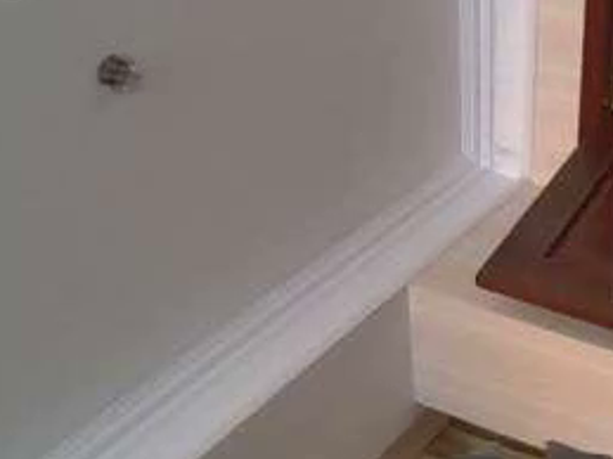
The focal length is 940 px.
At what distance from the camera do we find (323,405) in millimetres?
2405

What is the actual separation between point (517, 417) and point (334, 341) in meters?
0.589

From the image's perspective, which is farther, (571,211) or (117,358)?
(571,211)

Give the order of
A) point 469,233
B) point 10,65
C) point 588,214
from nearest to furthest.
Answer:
point 10,65 → point 588,214 → point 469,233

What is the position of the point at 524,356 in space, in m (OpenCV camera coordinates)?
(0.571, 0.333, 2.394)

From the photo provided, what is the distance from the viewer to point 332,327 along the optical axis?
2410 mm

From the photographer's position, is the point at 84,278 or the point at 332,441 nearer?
the point at 84,278

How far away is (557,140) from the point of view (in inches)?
115.14

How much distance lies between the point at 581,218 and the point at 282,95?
838mm

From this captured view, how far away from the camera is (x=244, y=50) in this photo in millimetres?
2169

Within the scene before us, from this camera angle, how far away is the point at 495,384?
8.280 ft

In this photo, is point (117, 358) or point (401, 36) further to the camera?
point (401, 36)

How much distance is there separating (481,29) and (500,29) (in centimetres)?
5.9

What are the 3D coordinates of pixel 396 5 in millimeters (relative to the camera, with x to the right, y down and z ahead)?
(249, -609, 2557)

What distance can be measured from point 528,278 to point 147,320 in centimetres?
91.0

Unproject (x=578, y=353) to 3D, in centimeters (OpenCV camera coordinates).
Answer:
(68.0, 31.2, 226.2)

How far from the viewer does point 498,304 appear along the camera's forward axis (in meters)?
2.392

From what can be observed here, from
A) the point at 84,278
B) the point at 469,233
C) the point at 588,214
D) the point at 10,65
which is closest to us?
the point at 10,65

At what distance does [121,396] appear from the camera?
2192 mm

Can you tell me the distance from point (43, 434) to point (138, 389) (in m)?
0.243

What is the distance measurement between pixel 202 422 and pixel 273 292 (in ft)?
1.514

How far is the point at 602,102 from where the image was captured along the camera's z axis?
8.925 feet

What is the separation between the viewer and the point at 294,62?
230.4 cm
